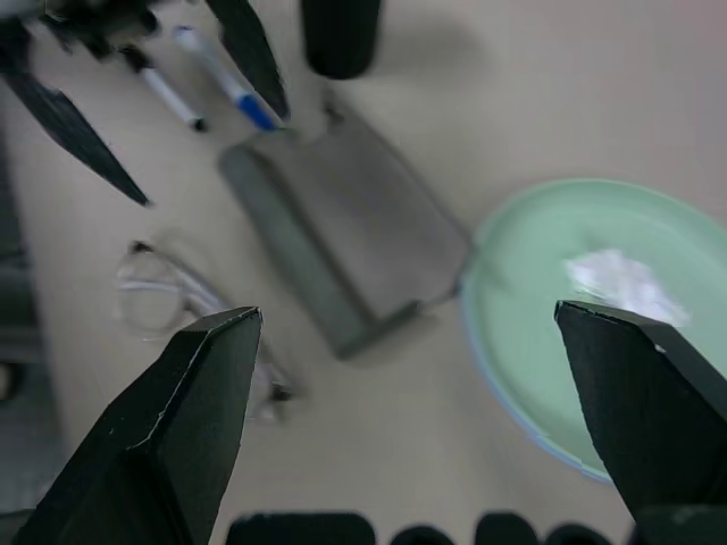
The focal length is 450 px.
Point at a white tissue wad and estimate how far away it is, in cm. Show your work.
Location: (621, 283)
Edge pixels: (573, 259), (687, 311)
Apparent size = sqrt((687 - 573)**2 + (311 - 259)**2) = 125 px
Real size ~ 7.5 cm
Depth = focal length * real size / apparent size = 450 * 7.5 / 125 = 27.0 cm
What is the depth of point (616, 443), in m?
0.080
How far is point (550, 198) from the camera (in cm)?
29.8
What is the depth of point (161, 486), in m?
0.060
